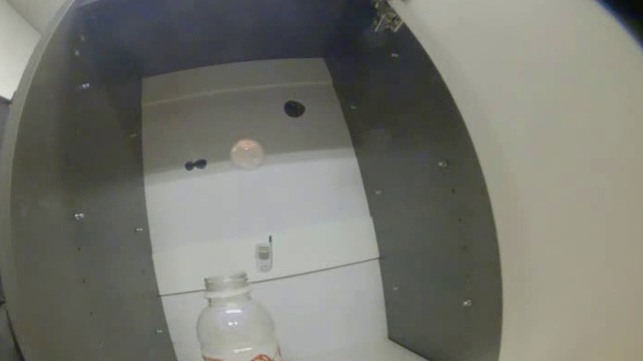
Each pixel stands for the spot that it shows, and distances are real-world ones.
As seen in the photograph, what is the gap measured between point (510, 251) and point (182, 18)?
1.716 feet

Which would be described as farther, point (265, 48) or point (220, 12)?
point (265, 48)

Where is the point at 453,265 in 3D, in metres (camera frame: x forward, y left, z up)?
(0.284, -0.146, -0.096)

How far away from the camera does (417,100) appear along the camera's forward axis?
1.027ft

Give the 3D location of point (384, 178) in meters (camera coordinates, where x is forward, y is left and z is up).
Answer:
(0.427, -0.092, 0.005)

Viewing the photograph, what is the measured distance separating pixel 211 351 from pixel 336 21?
0.549m

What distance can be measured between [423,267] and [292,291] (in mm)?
215

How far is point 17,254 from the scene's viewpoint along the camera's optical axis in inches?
4.19

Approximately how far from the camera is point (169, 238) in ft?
1.383

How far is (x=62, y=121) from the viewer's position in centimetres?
20.0

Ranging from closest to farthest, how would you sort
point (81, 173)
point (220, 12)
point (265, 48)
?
point (81, 173), point (220, 12), point (265, 48)

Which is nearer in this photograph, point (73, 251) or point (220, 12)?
point (73, 251)

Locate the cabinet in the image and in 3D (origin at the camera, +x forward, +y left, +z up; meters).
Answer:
[249,197], at (0.467, 0.116, -0.029)

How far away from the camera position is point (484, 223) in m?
0.235

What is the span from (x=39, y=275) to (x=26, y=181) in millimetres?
81

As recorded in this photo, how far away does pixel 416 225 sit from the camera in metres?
0.355

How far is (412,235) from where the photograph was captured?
36.5cm

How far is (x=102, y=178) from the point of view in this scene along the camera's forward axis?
0.276 metres
